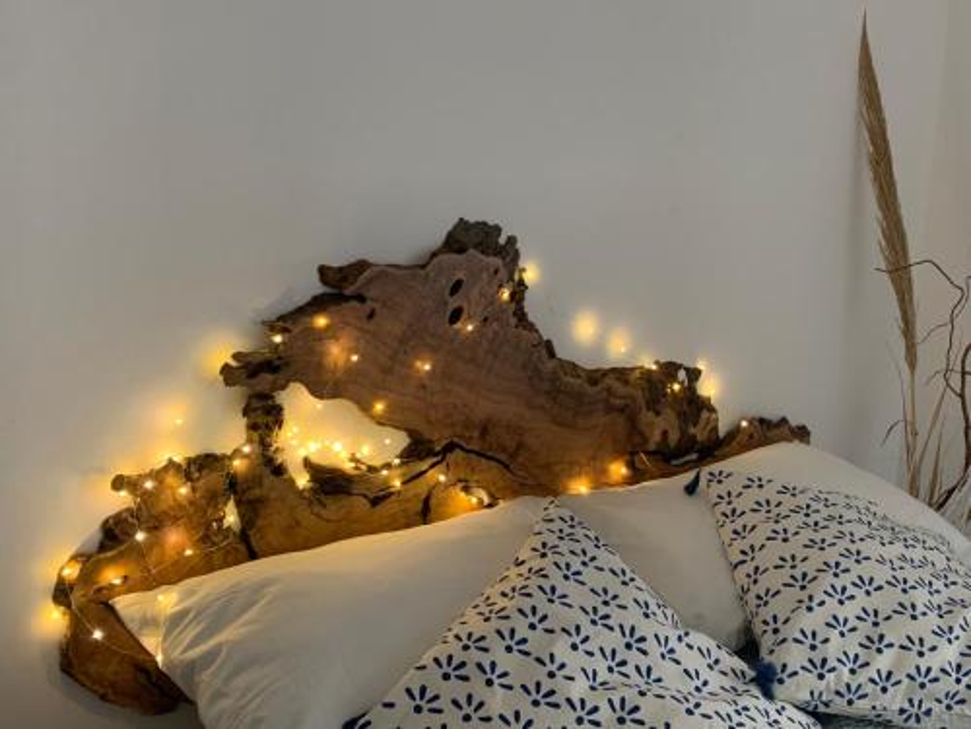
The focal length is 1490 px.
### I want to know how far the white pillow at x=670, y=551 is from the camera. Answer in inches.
108.0 inches

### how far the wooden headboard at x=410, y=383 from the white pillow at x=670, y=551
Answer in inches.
22.4 inches

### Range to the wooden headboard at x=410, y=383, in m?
2.749 meters

